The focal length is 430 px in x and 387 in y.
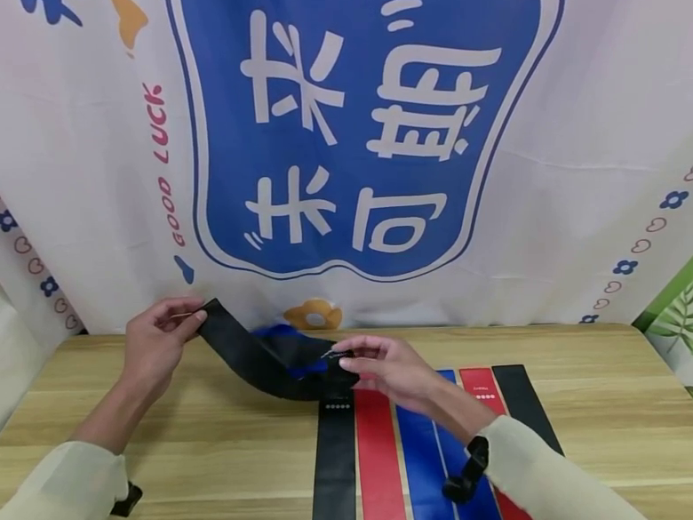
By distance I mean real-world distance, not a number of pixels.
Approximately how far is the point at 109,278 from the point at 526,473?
0.606m

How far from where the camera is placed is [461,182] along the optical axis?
56.3 centimetres

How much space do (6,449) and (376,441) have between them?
1.599ft

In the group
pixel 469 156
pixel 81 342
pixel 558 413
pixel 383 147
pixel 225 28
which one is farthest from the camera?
pixel 81 342

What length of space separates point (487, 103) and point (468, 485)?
1.500 ft

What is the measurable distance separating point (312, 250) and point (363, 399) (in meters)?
0.254

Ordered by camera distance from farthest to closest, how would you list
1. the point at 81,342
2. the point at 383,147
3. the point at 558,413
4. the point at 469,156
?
the point at 81,342, the point at 558,413, the point at 469,156, the point at 383,147

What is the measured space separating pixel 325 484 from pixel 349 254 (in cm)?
34.4

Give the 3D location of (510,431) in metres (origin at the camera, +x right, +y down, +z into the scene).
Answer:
(0.171, 0.199, 0.436)

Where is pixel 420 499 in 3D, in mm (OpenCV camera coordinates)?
(91, 327, 513)

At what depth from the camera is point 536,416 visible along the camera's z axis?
0.607 m

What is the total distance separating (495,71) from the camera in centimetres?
45.0

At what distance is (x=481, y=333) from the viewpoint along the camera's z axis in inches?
29.50

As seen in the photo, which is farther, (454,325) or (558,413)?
(454,325)

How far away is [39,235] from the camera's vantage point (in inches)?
22.66

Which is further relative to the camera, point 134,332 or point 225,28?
point 134,332

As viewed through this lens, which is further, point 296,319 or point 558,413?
point 296,319

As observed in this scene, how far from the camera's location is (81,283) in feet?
2.104

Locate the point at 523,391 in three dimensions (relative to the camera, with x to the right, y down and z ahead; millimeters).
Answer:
(271, 224, 642)

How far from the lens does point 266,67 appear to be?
0.449 m

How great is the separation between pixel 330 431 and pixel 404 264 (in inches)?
11.36

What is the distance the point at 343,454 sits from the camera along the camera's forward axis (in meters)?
0.558

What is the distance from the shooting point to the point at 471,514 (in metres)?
0.498
